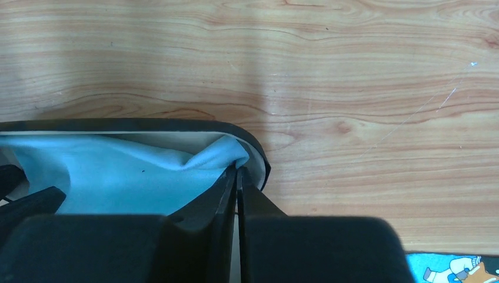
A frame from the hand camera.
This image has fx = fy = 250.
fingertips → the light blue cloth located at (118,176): 0.073 m
